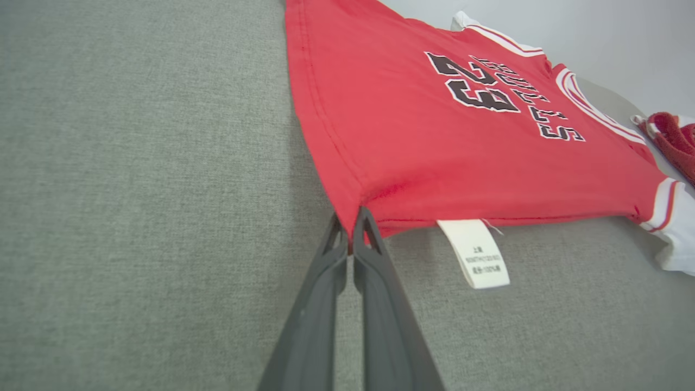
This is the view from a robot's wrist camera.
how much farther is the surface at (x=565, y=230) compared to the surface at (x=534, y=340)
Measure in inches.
~2 in

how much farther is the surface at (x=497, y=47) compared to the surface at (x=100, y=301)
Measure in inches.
~9 in

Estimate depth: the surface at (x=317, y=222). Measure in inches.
~5 in

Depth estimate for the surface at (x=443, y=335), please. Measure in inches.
~5 in

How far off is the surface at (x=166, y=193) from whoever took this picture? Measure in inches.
~5 in

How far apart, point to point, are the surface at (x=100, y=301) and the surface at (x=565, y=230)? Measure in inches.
~11 in

